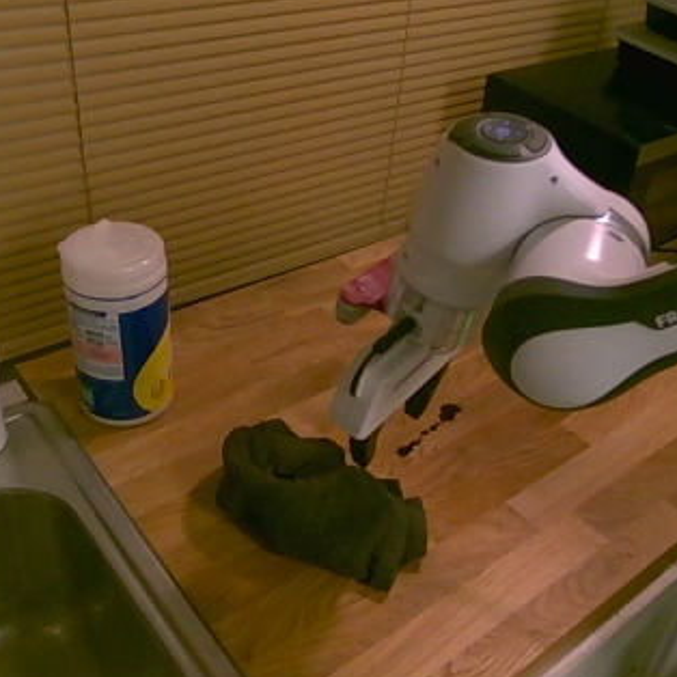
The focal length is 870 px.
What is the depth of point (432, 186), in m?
0.609
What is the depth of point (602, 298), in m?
0.530
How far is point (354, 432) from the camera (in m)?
0.687
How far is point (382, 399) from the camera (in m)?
0.671
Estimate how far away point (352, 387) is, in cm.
65.9
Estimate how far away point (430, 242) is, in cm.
62.4
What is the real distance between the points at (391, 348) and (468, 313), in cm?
6.4
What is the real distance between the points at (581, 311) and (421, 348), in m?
0.180
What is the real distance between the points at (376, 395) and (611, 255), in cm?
20.3
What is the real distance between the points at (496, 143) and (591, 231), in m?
0.089
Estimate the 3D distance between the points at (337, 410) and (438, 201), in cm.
19.3
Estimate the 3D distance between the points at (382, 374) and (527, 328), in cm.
14.7
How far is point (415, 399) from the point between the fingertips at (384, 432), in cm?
4.3
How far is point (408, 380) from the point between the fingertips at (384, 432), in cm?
14.0
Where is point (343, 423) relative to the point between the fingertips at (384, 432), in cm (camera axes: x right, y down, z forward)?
-3.8, -2.9, -13.9
